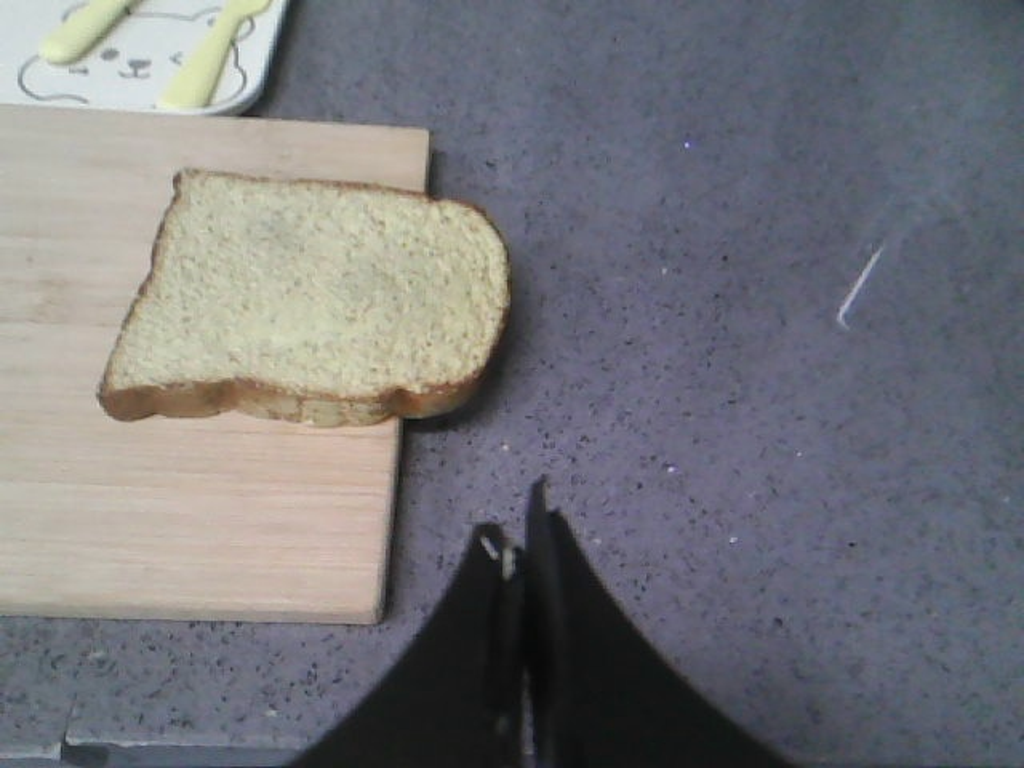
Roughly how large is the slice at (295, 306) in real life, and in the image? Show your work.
True size ≈ 14.0 cm
Opposite edges: (139, 293), (502, 325)
Size in pixels = sqrt((502 - 139)^2 + (325 - 293)^2) = 364 px
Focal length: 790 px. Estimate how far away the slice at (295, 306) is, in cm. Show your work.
Distance = focal length * true size / size in pixels = 790 * 14.0 / 364 = 30.4 cm
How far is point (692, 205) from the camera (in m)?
0.40
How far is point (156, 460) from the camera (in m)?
0.28
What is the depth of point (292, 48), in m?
0.45
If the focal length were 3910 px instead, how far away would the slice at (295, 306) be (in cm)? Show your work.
Distance = focal length * true size / size in pixels = 3910 * 14.0 / 364 = 150.4 cm
